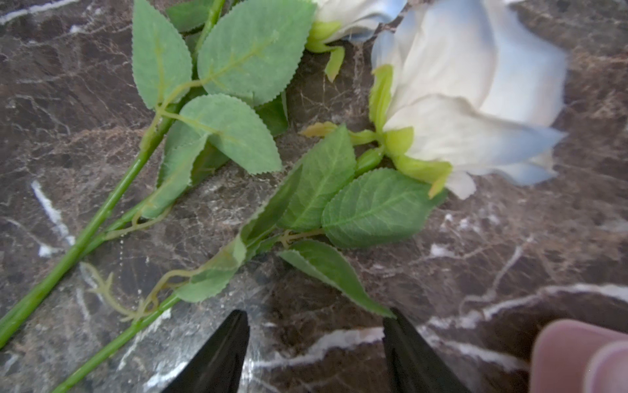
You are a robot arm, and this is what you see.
Horizontally, the marble seen at (515, 258) is offset from the gripper to the right.
The up/down offset of the marble seen at (515, 258) from the tool axis, in the gripper's frame, is 0.012 m up.
